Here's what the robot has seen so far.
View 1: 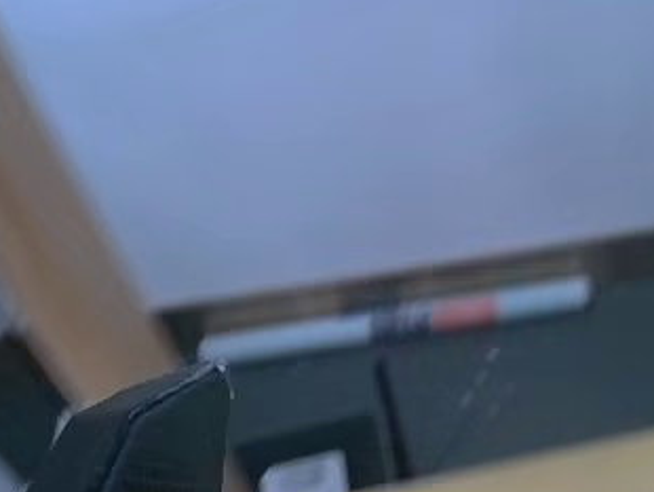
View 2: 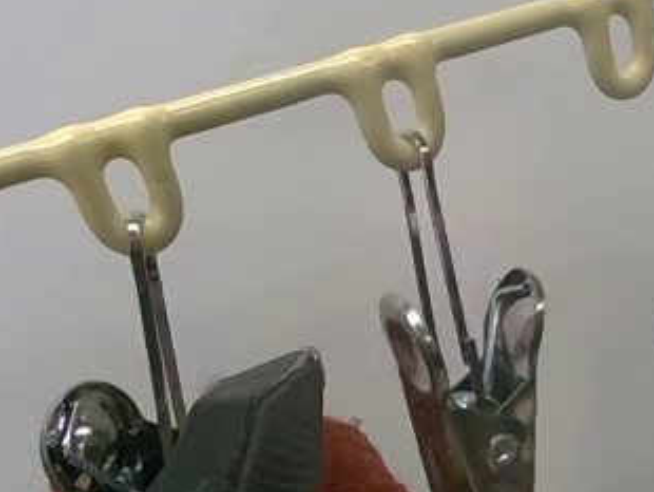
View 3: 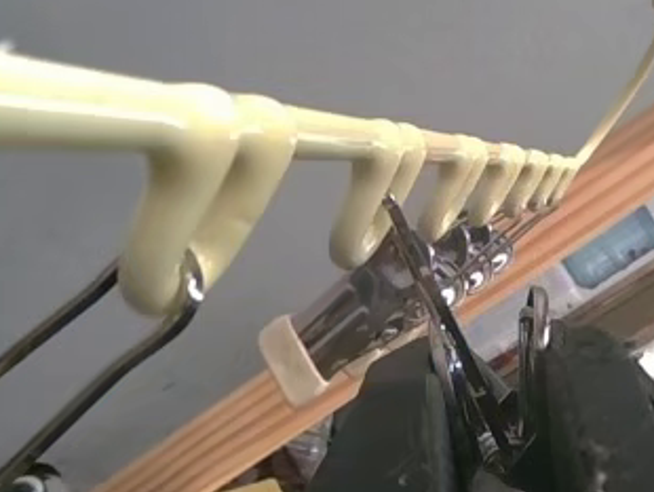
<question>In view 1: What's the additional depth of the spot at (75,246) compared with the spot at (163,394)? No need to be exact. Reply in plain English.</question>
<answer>211 mm more distance.</answer>
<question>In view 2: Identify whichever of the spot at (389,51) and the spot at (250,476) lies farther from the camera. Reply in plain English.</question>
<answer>The spot at (389,51) sits farther back.</answer>
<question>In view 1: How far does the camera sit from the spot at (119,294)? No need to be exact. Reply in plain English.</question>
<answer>It's 319 mm away.</answer>
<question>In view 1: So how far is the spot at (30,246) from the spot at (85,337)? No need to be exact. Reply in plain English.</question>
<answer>40 mm or so.</answer>
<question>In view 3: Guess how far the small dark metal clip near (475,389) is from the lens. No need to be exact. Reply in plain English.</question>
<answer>That's 97 mm.</answer>
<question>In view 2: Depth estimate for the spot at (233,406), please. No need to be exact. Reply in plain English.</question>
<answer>Close to 86 mm.</answer>
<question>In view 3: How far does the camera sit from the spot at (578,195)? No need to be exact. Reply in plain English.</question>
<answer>Somewhere near 446 mm.</answer>
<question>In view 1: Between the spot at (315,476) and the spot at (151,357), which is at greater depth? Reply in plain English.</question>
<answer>Farther: the spot at (315,476)</answer>
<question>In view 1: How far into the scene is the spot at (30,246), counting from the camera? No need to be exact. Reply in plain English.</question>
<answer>I'd estimate 287 mm.</answer>
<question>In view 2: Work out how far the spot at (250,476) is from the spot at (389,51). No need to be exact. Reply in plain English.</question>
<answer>I get 116 mm.</answer>
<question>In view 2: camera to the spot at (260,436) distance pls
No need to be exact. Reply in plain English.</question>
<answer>81 mm.</answer>
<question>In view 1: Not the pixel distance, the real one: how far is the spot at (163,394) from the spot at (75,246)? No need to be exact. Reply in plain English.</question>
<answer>Roughly 223 mm.</answer>
